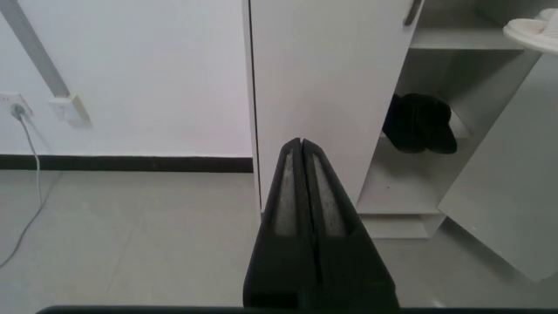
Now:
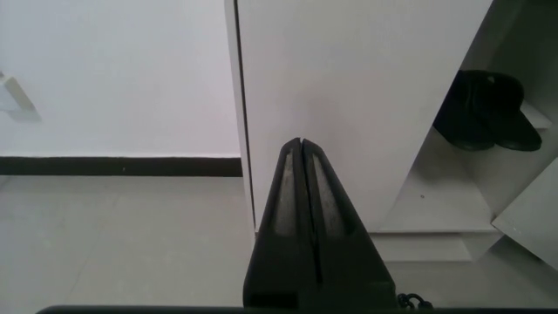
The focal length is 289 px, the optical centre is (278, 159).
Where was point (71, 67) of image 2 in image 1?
[123, 88]
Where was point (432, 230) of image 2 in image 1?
[392, 211]
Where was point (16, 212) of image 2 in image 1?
[72, 199]
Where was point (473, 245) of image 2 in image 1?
[429, 225]
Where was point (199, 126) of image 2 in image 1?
[217, 132]
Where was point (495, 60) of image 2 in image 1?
[441, 85]
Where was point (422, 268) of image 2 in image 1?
[389, 242]
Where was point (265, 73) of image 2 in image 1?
[273, 106]
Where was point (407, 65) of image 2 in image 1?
[360, 102]
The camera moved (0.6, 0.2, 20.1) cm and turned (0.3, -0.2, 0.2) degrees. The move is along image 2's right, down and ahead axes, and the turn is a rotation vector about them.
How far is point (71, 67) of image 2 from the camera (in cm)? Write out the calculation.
Same point in image 1: (123, 88)
Lens distortion: small
Without the rotation = (123, 88) rotated by (-0.3, 0.2, -0.2) degrees = (124, 90)
Parallax in x = 124 − 71 = 53 px
Pixels from centre = 124 − 278 = -154 px
Depth = (focal length × move right − pixels from centre × move ahead) / parallax = (289 × 0.6 − (-154) × 20.1) / 53 = (173.4 − (-3095.4)) / 53 = 3268.8 / 53 = 61.7 cm
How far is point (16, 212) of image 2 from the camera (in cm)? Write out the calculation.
Same point in image 1: (72, 199)
Lens distortion: small
Without the rotation = (72, 199) rotated by (-0.3, 0.2, -0.2) degrees = (74, 201)
Parallax in x = 74 − 16 = 58 px
Pixels from centre = 74 − 278 = -204 px
Depth = (focal length × move right − pixels from centre × move ahead) / parallax = (289 × 0.6 − (-204) × 20.1) / 58 = (173.4 − (-4100.4)) / 58 = 4273.8 / 58 = 73.7 cm
